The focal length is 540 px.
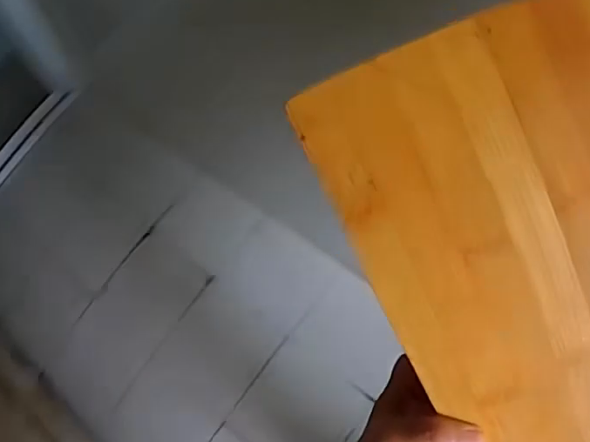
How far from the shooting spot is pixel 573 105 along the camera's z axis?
0.681 feet

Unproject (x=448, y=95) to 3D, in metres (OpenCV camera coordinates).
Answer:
(0.065, -0.056, 0.223)

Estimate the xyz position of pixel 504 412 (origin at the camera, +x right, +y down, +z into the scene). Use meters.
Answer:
(0.108, 0.100, 0.252)

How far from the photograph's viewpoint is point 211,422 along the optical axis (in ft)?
4.616

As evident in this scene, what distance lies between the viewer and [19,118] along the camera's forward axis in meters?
1.825

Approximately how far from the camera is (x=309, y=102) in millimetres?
241

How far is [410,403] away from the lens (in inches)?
10.76

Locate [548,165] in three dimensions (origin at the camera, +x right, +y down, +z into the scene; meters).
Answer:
(0.110, -0.027, 0.217)

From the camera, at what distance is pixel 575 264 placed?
223 millimetres

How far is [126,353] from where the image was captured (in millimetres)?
1491

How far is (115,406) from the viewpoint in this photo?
140.8cm

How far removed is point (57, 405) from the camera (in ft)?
4.386
